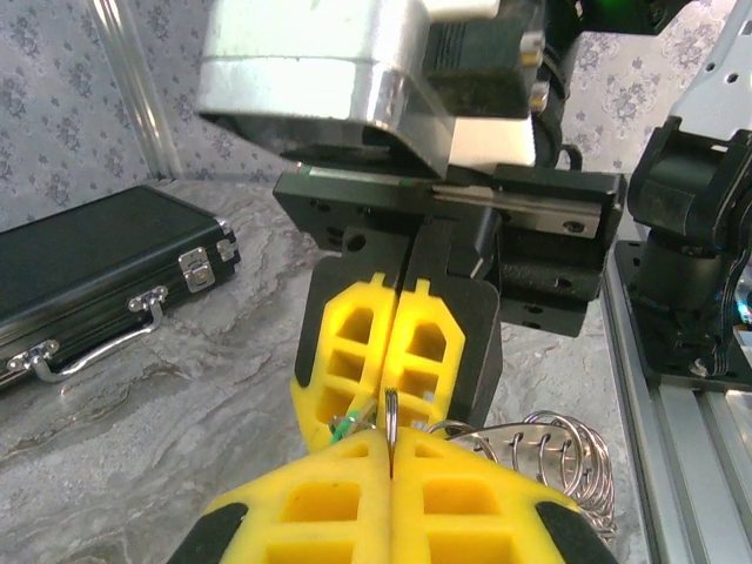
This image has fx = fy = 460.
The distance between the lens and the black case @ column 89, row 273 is 39.0 cm.
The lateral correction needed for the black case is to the left.
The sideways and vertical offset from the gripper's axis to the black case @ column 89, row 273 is 25.4 cm left and 8.9 cm down.
